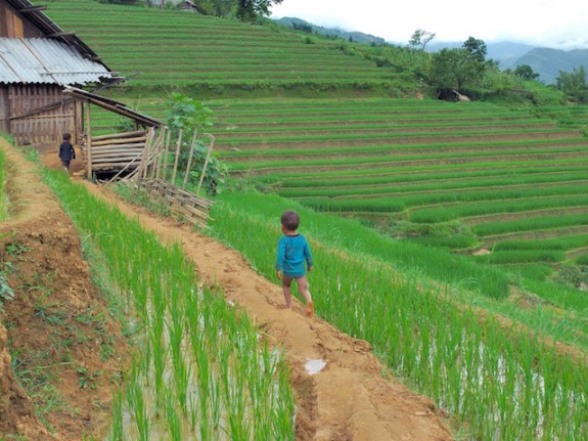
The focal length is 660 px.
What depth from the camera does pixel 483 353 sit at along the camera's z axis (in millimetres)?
4564

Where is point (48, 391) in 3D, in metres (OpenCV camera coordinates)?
(-1.38, 0.96, 3.69)

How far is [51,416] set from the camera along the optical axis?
3532 mm

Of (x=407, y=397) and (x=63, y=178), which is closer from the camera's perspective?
(x=407, y=397)

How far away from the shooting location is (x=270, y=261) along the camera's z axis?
7.44 m

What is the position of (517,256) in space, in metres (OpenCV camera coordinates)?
(4.91, 0.78, 14.38)

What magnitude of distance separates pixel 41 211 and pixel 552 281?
1128cm

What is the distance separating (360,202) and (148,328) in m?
13.1

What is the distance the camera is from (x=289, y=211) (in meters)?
5.49

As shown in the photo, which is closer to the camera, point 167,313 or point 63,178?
point 167,313

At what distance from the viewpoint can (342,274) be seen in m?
6.81

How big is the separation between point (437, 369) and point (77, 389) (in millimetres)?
2288

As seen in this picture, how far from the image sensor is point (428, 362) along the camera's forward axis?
15.2ft

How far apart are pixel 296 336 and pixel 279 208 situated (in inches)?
377

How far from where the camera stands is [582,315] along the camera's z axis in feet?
28.7

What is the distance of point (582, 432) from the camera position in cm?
383

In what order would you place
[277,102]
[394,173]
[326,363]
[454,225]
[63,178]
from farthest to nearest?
[277,102] > [394,173] > [454,225] > [63,178] > [326,363]

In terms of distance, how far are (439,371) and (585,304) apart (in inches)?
290

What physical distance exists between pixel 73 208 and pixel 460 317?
441 centimetres

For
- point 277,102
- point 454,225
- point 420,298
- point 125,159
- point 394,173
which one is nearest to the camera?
point 420,298

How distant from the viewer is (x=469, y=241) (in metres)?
15.0

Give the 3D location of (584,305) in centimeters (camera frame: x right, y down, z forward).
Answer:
(474, 139, 1070)
